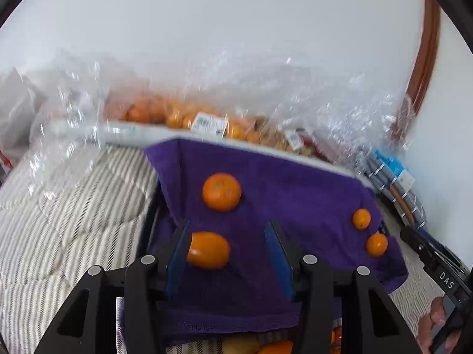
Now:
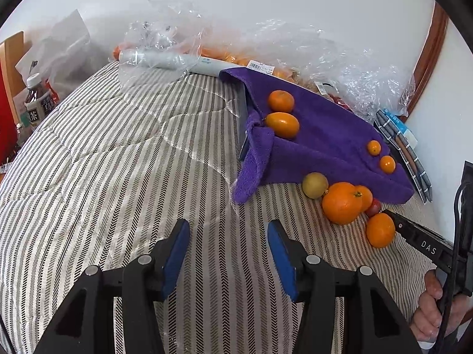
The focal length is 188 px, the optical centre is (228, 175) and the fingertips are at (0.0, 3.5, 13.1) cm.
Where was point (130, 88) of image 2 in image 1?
[49, 182]
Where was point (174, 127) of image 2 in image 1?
[75, 258]
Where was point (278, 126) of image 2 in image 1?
[195, 260]
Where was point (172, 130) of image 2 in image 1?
[73, 263]
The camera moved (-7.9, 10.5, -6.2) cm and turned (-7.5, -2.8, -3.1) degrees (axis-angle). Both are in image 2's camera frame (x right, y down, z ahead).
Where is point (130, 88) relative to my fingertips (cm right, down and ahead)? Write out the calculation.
In image 1: (49, 182)
Lens distortion: too large to triangulate
Depth by eye ≈ 22.7 cm
Right of the camera ≈ -14.4 cm
Down from the camera ≈ -12.8 cm
Offset = (right, down, depth) − fingertips = (-14.4, -12.8, 22.7) − (0.0, 3.5, 13.1) = (-14.4, -16.3, 9.6) cm
Would the fingertips close on that exact spot? no
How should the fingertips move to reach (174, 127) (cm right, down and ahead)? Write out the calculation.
In image 1: (75, 258)
Lens distortion: too large to triangulate
Depth by eye ≈ 19.3 cm
Right of the camera ≈ -5.9 cm
Down from the camera ≈ -5.2 cm
Offset = (right, down, depth) − fingertips = (-5.9, -5.2, 19.3) − (0.0, 3.5, 13.1) = (-5.9, -8.7, 6.2) cm
Would the fingertips close on that exact spot? no
